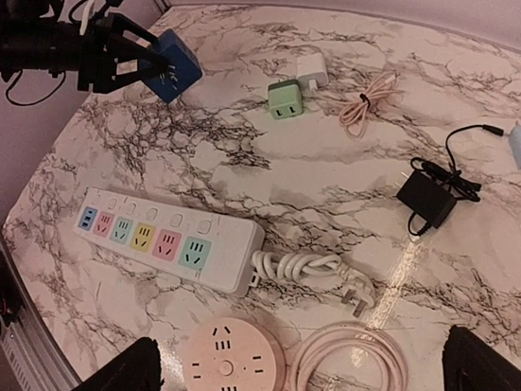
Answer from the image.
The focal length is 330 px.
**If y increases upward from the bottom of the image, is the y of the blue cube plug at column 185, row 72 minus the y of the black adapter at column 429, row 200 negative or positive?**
positive

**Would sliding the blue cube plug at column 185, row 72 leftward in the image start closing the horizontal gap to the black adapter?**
no

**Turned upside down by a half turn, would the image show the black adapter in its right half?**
no

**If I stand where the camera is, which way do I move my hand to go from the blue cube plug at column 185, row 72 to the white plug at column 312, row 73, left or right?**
right

